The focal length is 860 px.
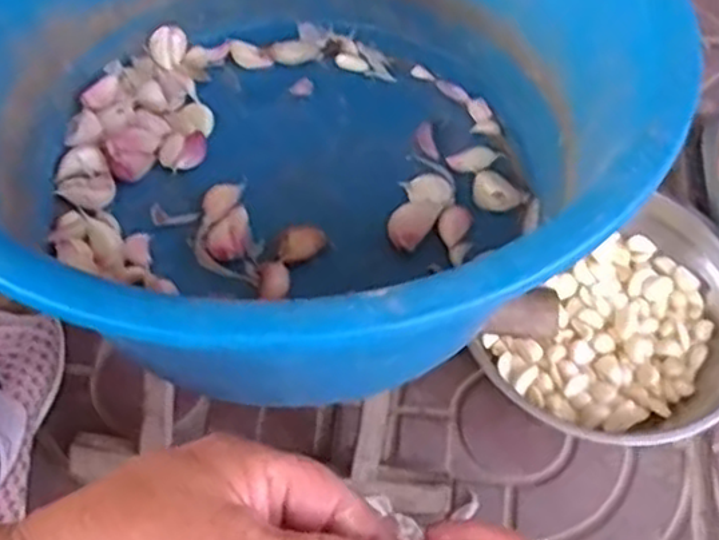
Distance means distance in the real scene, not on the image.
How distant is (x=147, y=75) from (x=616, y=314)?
45.0 cm

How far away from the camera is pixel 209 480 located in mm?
265

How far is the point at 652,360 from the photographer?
73.3 centimetres

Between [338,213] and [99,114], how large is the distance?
0.488 feet

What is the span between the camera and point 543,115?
0.481 meters

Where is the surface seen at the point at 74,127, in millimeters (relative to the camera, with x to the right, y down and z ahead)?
(-160, -80, 480)

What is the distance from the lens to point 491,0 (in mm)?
491

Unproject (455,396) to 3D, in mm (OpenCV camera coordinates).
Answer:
(82, 108, 740)

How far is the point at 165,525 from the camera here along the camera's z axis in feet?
0.823

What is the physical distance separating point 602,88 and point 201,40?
25.4cm

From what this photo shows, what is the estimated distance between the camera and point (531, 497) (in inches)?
27.46

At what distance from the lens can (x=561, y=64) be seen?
45.1cm

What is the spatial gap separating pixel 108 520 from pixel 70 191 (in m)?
0.259

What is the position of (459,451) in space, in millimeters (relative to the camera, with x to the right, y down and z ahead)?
(81, 148, 709)

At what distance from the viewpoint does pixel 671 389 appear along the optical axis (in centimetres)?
72.3

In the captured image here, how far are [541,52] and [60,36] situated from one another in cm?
26.2

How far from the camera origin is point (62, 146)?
1.550ft

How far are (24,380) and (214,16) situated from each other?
33.0 centimetres
